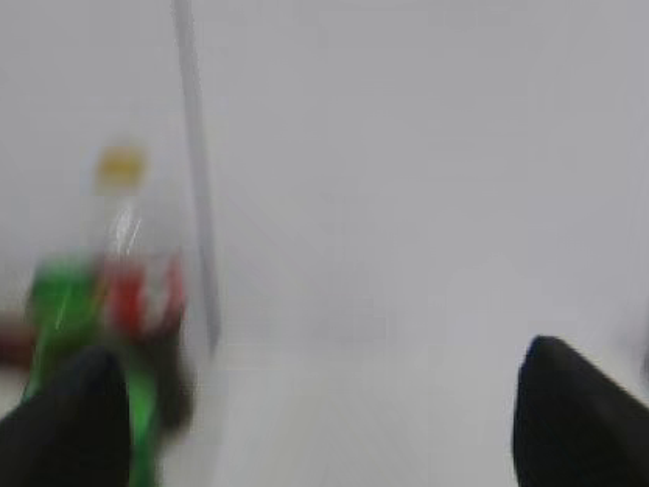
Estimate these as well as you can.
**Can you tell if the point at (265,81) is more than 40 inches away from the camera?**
no

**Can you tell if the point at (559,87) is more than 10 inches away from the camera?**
yes

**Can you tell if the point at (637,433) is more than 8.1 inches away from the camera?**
no

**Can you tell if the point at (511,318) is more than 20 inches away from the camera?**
yes

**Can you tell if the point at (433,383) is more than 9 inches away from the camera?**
yes

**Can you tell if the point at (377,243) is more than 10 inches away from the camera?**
yes

